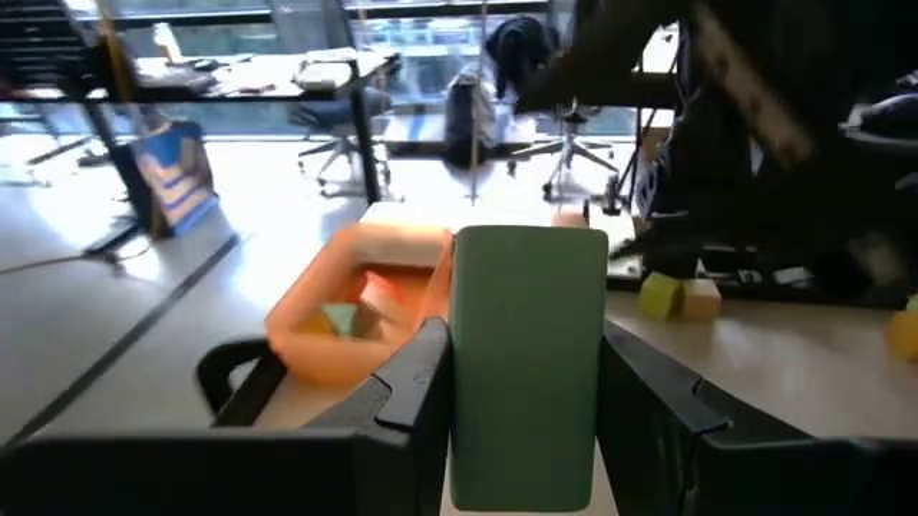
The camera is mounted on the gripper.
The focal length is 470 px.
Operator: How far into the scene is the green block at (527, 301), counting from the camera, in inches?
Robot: 3.7 in
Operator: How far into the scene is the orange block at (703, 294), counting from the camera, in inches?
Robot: 17.4 in
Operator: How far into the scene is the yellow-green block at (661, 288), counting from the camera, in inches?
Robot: 17.8 in
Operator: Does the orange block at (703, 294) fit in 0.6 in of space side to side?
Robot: no
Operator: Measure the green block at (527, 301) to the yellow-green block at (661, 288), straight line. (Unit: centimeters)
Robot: 40.2 cm
